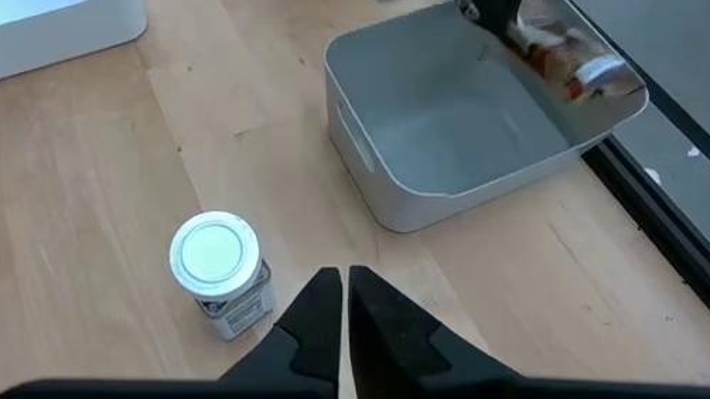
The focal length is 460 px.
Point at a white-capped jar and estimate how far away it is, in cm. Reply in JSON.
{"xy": [218, 266], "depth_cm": 22.2}
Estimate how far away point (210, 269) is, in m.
0.221
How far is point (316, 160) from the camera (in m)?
0.371
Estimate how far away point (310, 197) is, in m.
0.357
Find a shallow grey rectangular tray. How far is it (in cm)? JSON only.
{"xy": [454, 130], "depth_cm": 38.2}
